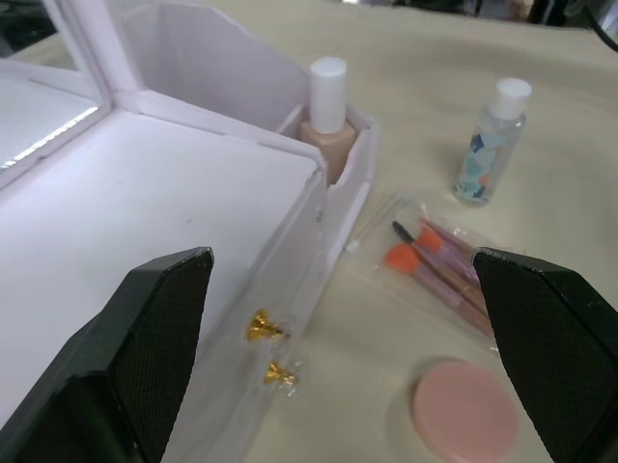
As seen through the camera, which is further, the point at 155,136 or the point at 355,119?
the point at 355,119

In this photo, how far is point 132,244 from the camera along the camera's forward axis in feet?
0.475

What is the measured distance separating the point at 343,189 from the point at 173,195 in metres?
0.130

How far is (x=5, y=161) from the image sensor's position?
17.3 centimetres

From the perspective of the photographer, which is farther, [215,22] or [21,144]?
[215,22]

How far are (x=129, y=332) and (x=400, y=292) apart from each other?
8.88 inches

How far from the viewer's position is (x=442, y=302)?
0.259 meters

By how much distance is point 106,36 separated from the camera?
179 mm

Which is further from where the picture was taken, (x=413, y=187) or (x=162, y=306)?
(x=413, y=187)

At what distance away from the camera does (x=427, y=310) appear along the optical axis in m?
0.255

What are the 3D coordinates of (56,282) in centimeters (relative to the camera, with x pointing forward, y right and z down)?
(13.4, -9.0, 1.9)

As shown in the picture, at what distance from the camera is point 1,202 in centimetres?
16.4

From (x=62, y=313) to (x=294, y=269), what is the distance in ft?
0.309

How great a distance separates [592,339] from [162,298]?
74 millimetres

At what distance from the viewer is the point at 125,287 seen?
7.1 centimetres

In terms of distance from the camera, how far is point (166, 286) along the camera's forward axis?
73mm

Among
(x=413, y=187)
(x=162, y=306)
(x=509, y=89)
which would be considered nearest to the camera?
(x=162, y=306)

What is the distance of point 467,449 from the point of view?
19.4cm

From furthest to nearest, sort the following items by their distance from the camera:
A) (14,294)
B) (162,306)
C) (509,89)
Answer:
(509,89), (14,294), (162,306)

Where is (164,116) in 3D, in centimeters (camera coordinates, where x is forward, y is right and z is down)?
(19.6, -7.5, -5.9)

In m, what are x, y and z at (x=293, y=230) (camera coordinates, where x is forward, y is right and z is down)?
(0.164, -0.007, 0.000)

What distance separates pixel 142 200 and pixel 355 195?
0.180m

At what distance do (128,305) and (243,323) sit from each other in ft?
0.263
